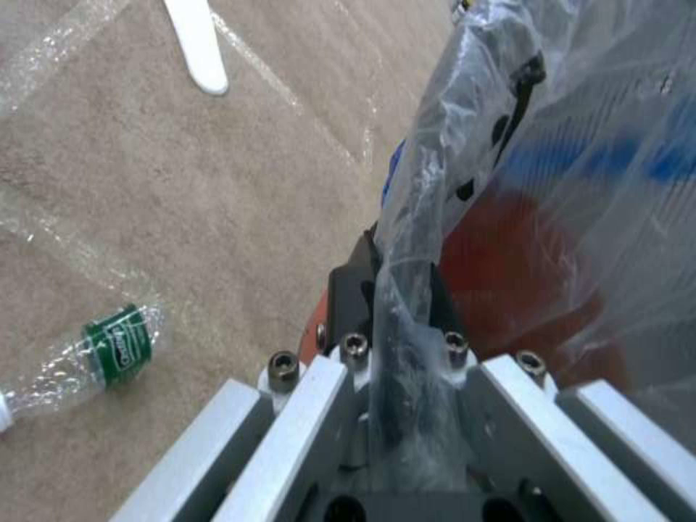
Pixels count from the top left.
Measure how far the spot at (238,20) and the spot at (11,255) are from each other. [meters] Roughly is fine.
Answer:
0.64 m
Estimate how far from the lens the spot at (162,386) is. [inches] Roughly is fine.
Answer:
19 in
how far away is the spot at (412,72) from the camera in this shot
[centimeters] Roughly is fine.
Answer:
161 cm
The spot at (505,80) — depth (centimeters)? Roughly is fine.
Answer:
12 cm
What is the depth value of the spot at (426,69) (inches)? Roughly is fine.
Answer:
70 in
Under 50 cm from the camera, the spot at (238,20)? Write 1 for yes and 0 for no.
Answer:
0
